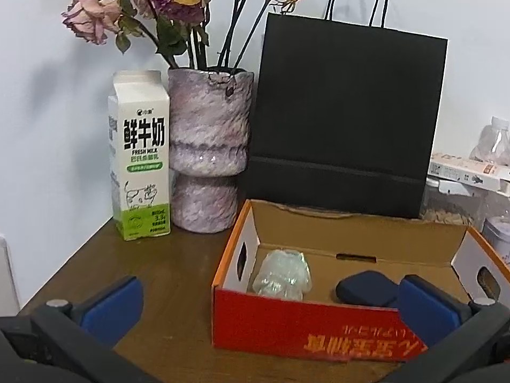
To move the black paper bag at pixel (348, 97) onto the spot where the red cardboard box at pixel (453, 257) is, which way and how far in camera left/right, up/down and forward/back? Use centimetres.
Right 16.8 cm, down 22.6 cm, forward 2.4 cm
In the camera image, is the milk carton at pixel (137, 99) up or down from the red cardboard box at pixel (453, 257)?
Up
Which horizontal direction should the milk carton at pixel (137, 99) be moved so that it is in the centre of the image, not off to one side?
Right
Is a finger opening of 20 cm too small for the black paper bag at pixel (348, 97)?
Yes
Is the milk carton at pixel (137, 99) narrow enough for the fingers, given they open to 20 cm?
Yes
